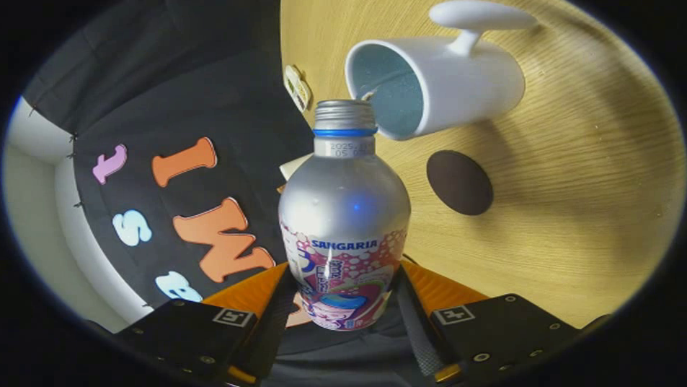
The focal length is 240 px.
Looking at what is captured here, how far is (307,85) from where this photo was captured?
446 mm

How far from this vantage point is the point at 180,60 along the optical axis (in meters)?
0.518

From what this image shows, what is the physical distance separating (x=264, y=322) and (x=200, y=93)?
0.839 metres

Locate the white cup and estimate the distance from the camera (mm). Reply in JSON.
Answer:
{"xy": [439, 86], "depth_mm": 90}

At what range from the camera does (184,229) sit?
2.146 ft

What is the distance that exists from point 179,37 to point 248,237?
77.7cm

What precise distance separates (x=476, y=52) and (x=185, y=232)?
2.819 feet

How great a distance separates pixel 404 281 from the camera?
4.47 inches

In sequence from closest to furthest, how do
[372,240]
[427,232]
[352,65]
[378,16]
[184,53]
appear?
[372,240]
[352,65]
[378,16]
[427,232]
[184,53]

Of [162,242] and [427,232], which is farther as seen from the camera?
[162,242]

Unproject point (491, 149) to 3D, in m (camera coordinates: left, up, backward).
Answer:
(-0.118, 0.039, -0.159)

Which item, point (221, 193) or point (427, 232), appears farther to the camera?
point (221, 193)

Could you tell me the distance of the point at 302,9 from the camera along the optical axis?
0.273 meters

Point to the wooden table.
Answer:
(590, 203)

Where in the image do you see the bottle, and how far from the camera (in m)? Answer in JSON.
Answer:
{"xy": [343, 217], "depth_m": 0.089}

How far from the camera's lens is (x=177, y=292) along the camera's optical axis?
2.130 feet

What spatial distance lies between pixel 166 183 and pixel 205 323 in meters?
0.784

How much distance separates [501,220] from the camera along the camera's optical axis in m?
0.183

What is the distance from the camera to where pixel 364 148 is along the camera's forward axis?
0.098 metres

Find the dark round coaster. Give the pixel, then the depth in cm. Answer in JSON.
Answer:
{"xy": [458, 182], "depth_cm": 21.8}

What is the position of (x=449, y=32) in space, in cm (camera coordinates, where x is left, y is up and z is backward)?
(-8.4, 14.0, -12.6)
